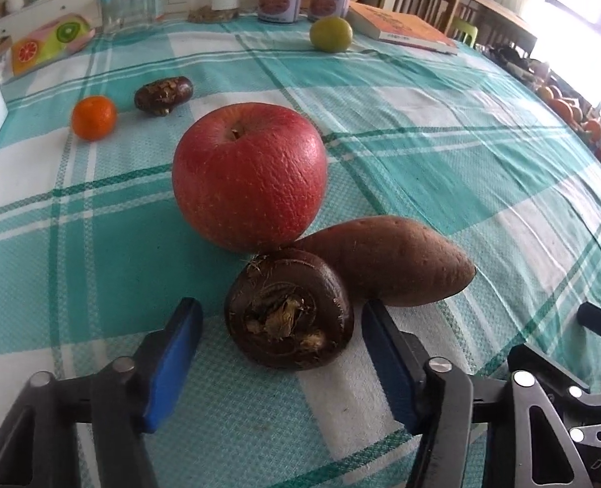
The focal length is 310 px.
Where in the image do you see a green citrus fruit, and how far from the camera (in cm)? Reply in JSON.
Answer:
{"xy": [331, 35], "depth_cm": 28.9}

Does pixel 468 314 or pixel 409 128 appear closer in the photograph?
pixel 468 314

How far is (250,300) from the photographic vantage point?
104 mm

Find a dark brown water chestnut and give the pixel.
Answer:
(288, 309)

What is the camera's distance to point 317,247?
12.2cm

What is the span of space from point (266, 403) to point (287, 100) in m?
0.215

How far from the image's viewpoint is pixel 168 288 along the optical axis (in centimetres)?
12.5

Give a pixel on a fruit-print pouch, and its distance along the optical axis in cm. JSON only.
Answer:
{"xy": [49, 40], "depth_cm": 21.6}

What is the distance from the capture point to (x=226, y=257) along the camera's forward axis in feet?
0.460

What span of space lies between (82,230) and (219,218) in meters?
0.088

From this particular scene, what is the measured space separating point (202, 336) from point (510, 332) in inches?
6.38

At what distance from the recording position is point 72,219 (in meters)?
0.133

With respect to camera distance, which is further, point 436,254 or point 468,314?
point 468,314

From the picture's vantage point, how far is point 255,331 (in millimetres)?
102

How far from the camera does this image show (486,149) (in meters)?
0.250

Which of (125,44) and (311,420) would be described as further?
(125,44)

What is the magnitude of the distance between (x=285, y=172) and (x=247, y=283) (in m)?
0.042

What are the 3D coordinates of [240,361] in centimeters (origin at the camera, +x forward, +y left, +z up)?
(11.4, 2.3, -4.7)

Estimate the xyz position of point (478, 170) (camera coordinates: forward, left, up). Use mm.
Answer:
(226, -154, 60)

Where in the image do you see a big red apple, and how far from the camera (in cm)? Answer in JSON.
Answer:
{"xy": [250, 176], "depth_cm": 10.3}

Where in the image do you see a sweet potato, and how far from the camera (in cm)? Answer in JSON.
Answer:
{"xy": [384, 261], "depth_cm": 11.6}

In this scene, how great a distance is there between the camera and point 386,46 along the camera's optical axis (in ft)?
1.238

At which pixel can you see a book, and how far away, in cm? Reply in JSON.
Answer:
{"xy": [404, 28], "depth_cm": 40.7}
